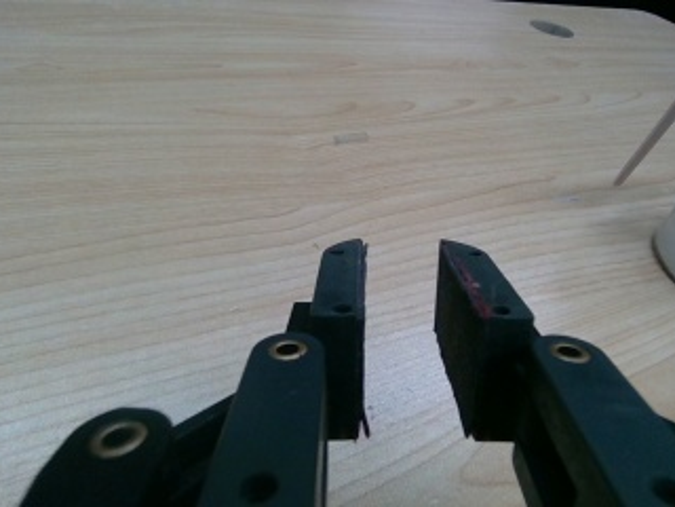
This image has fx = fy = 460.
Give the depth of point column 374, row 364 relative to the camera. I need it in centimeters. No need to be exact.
16 cm
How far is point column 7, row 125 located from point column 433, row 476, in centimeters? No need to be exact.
25 cm
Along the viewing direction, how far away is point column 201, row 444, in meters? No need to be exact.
0.06 m
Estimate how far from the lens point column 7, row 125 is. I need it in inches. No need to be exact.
9 in
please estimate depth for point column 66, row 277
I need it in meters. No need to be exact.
0.17 m
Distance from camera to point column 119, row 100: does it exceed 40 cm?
No
